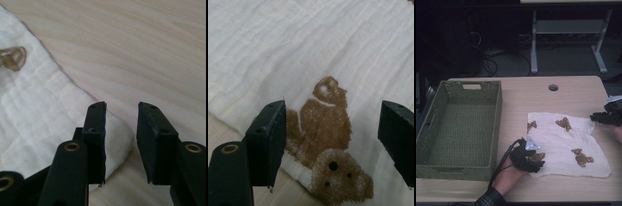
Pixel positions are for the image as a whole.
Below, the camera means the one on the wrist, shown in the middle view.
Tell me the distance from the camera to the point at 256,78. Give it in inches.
5.1in

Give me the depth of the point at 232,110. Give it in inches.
4.7in

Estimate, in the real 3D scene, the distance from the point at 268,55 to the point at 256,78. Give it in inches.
0.8in

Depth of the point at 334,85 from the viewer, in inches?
5.1in

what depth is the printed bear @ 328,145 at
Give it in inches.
4.4in

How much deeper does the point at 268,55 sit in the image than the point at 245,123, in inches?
0.9in

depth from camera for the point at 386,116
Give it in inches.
3.5in

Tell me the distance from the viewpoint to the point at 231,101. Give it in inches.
4.8in

